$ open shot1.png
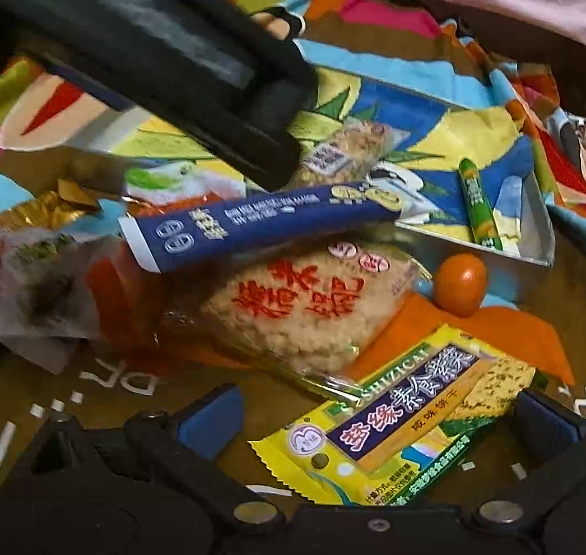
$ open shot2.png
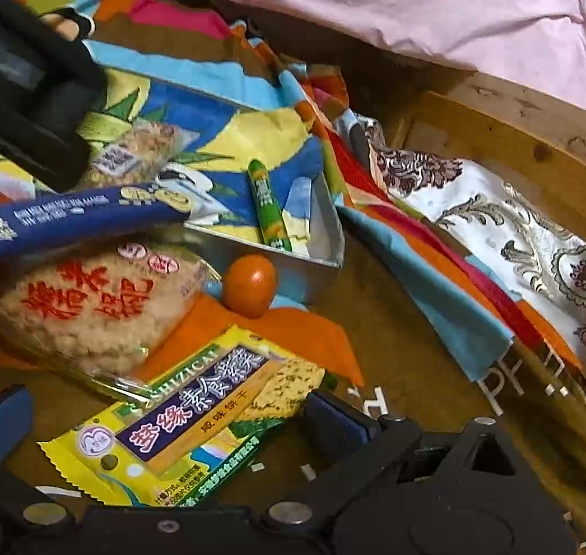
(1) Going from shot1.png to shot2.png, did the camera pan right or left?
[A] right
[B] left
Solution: A
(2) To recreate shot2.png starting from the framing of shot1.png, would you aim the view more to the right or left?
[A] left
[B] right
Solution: B
